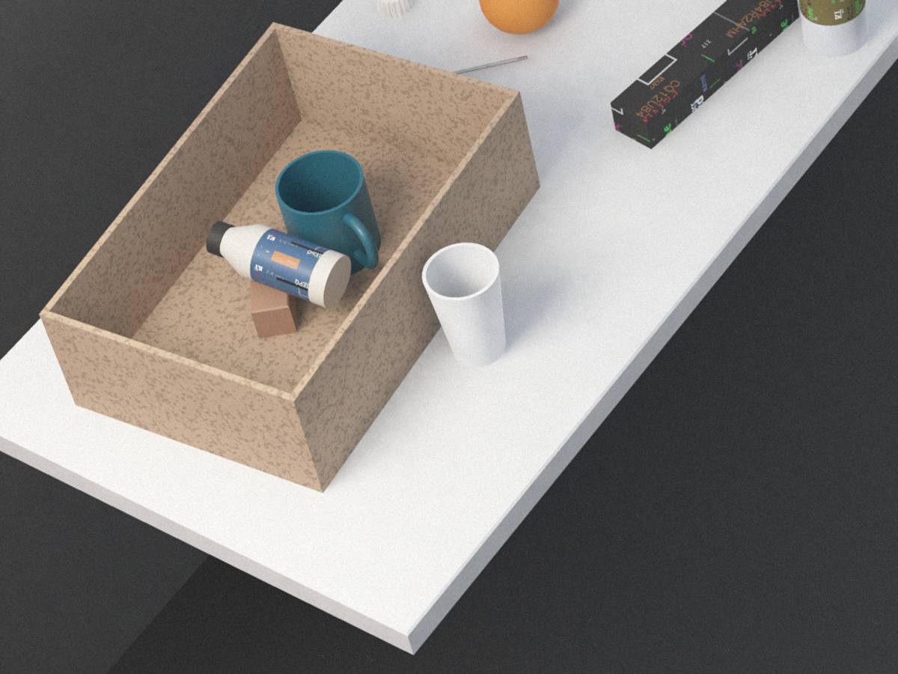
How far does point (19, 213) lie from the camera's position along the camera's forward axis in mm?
3116

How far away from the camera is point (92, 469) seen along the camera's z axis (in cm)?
276.1

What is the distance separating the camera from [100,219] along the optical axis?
322.6 cm

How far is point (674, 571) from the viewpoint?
3.480m

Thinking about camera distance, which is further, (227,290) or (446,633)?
(446,633)

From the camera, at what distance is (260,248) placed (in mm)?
2783

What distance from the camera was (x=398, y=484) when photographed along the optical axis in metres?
2.690

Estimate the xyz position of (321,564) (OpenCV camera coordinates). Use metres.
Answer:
(-0.105, 0.187, 2.648)

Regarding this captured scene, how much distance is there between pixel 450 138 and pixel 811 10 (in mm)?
346

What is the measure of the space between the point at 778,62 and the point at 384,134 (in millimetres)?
367

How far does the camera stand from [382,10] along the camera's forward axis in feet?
10.096

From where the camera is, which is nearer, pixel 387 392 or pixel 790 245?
pixel 387 392

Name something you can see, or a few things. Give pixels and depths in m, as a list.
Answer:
- cup (468, 301): 2.686 m
- bottle (282, 261): 2.774 m

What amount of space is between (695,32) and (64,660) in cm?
102.8

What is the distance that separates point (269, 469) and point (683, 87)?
0.525m

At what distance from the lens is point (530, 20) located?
9.812 ft

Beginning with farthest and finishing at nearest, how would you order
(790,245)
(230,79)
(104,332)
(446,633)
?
(790,245) → (446,633) → (230,79) → (104,332)

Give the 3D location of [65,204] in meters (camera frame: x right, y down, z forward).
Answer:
(-0.378, -0.131, 3.170)
